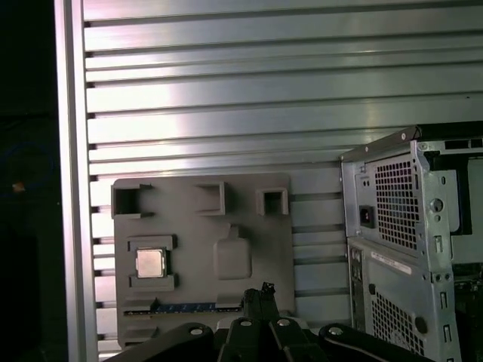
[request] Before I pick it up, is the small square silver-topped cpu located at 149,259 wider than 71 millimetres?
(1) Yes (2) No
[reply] 2
